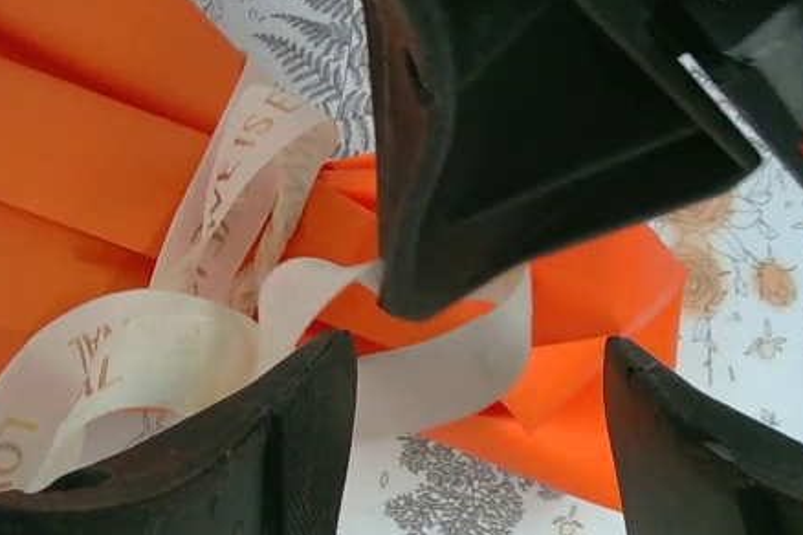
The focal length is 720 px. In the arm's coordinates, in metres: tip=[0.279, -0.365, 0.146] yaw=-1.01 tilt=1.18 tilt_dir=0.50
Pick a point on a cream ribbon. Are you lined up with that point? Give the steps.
Cream ribbon: at (171, 347)
Spot straight below the gripper: (472, 354)
Gap right in the image ≈ -0.070 m
Gap up in the image ≈ 0.004 m
Image right, in the arm's axes = (cos(yaw), sin(yaw)) = (cos(-1.01), sin(-1.01)) = (0.532, -0.847)
Image up, in the arm's axes = (-sin(yaw), cos(yaw)) = (0.847, 0.532)
Move = gap right * image right + gap up * image up = -0.070 * (0.532, -0.847) + 0.004 * (0.847, 0.532) = (-0.034, 0.061) m
Target = tip + move = (0.279, -0.365) + (-0.034, 0.061) = (0.245, -0.304) m
Length of the move = sqrt((-0.034)^2 + 0.061^2) = 0.070 m
Lined up (within 0.02 m)? 0.070 >= 0.02, so no
